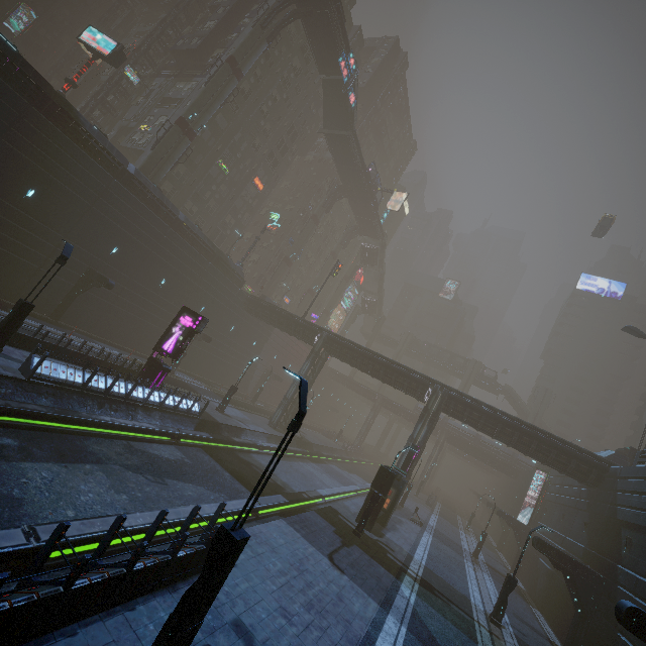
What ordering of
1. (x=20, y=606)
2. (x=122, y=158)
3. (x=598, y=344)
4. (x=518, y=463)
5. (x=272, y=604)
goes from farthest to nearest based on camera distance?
(x=598, y=344), (x=518, y=463), (x=122, y=158), (x=272, y=604), (x=20, y=606)

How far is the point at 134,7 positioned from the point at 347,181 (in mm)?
57568

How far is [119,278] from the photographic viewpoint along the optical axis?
2889cm

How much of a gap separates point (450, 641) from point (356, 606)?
4801mm

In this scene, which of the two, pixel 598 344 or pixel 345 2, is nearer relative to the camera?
pixel 345 2

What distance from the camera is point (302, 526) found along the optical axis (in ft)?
49.2

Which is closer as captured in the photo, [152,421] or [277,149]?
[152,421]

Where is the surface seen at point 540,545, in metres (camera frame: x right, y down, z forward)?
(13.35, 13.66, 19.83)

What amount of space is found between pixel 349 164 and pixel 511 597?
53125 millimetres

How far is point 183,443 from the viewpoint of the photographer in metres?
19.2

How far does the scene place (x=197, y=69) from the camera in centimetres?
4247

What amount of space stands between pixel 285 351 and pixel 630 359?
3213 inches

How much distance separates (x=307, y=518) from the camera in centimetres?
1628

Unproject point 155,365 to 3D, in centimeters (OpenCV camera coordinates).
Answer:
(-1042, 268, 2016)

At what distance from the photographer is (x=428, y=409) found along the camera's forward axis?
30.1 meters

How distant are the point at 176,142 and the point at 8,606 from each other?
38.1 meters

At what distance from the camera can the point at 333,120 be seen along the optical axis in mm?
45312

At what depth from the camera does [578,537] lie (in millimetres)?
24375

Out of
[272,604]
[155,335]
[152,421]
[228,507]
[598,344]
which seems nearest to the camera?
[272,604]

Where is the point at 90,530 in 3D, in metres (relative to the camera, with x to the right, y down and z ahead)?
(-5.98, 5.33, 8.30)

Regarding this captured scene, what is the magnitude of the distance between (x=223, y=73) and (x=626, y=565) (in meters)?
50.6

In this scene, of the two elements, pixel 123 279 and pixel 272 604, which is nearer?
pixel 272 604

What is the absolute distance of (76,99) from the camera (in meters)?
50.9
